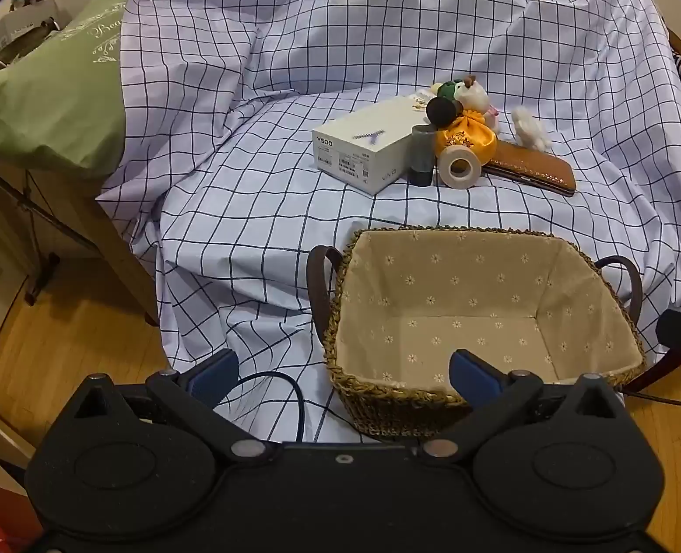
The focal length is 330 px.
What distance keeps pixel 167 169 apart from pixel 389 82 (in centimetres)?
44.4

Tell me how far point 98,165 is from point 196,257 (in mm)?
179

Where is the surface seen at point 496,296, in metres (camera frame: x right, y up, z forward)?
(0.167, -0.022, 0.321)

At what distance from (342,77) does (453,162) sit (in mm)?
342

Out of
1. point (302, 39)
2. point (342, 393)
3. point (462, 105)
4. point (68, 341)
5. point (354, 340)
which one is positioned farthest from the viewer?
point (68, 341)

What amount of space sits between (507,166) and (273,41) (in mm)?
485

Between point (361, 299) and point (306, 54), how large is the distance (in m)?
0.48

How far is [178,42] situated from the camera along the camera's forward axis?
0.38 meters

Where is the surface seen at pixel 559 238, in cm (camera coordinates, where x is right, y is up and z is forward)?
(23.1, 4.0, 28.6)

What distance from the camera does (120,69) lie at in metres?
0.30

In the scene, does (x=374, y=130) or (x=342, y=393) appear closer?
(x=342, y=393)

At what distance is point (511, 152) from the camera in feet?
1.27

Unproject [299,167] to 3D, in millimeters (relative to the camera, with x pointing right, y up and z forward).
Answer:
(-52, 137, 391)

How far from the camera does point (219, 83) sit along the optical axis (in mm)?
435

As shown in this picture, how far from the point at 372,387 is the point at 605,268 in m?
0.32

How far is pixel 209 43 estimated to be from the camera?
1.393 ft

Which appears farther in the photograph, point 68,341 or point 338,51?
point 68,341

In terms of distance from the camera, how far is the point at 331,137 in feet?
1.12

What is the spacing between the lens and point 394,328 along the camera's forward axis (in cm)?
32.9

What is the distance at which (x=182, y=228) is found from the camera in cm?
35.0

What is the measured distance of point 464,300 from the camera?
327 mm

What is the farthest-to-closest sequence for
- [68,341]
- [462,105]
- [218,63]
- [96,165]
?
[68,341], [218,63], [462,105], [96,165]

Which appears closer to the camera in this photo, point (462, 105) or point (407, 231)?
point (407, 231)
